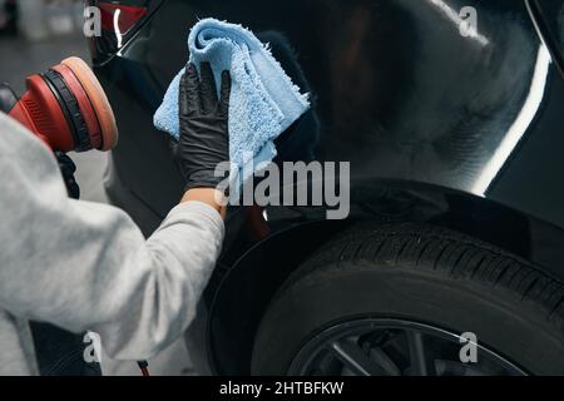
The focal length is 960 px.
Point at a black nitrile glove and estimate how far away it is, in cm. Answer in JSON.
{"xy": [203, 127], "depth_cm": 144.4}
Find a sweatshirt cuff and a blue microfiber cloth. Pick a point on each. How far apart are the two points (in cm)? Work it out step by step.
Sweatshirt cuff: at (199, 212), depth ≈ 135.2 cm
Blue microfiber cloth: at (248, 92), depth ≈ 139.7 cm
Offset across the image ≈ 18.6 cm
Depth offset = 139.7 - 135.2 = 4.5 cm
Straight-line distance = √(offset across the image² + depth offset²) = √(18.6² + 4.5²) = 19.1 cm
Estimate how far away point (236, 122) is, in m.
1.416
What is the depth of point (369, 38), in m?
1.369
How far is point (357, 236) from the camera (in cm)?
145.0
